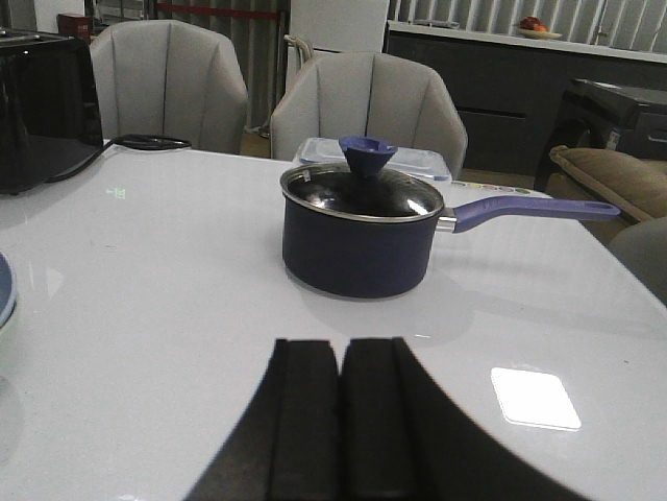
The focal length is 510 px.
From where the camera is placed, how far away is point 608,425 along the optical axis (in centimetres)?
39.2

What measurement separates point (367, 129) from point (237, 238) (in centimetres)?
81.4

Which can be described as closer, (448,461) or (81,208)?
(448,461)

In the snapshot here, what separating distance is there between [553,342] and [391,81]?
0.966 metres

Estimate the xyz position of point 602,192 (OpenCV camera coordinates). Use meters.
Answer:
(0.751, -0.126, 1.425)

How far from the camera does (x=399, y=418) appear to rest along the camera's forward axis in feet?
0.300

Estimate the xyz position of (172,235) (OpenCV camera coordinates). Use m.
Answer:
(-0.184, -0.004, 0.600)

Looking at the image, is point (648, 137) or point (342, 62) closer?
point (342, 62)

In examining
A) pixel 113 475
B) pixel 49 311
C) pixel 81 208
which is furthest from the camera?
pixel 81 208

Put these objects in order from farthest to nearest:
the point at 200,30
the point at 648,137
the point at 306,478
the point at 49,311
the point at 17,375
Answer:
the point at 648,137 > the point at 200,30 > the point at 49,311 > the point at 17,375 > the point at 306,478

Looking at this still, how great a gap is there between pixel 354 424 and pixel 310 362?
19mm

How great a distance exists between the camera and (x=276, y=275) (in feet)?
1.785

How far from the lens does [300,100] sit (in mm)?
1263

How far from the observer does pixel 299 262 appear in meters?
0.527

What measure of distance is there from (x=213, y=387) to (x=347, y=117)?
1044mm

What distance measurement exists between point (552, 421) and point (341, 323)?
0.618 feet

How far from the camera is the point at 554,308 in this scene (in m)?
0.547

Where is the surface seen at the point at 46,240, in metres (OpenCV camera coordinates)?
(-0.304, 0.002, 0.554)

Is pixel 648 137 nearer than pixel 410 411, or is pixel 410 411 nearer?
pixel 410 411

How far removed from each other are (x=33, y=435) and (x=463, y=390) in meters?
0.304

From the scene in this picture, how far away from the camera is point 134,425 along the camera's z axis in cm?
34.1

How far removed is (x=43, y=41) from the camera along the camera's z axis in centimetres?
66.7

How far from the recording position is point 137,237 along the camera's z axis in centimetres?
58.4
